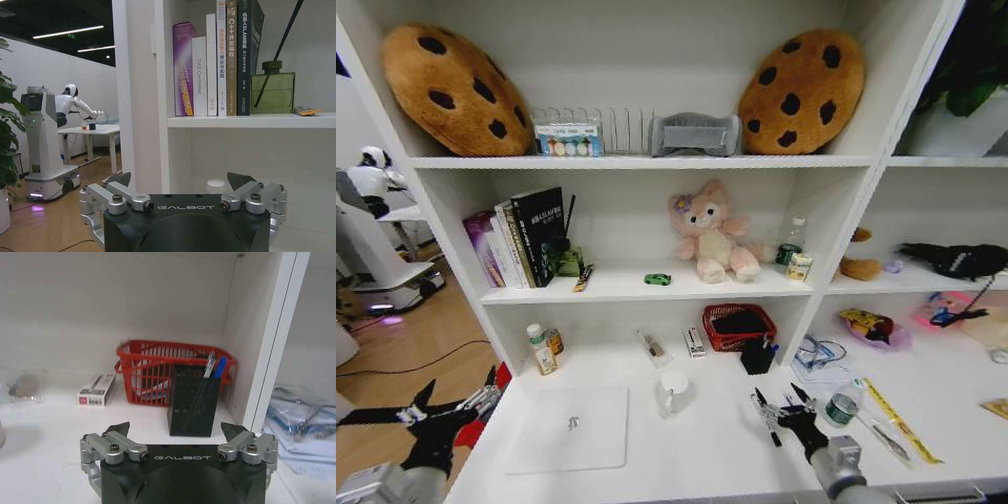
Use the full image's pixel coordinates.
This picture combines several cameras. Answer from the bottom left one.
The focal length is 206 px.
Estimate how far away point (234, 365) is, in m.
0.44
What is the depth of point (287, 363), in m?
0.58
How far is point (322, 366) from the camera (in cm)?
58.3
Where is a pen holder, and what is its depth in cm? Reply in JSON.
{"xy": [194, 405], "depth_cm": 33.4}
